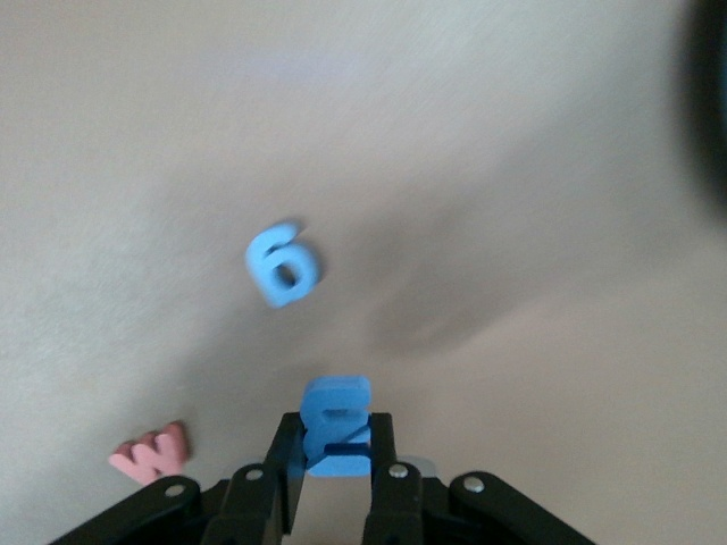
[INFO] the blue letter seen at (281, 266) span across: 26 mm
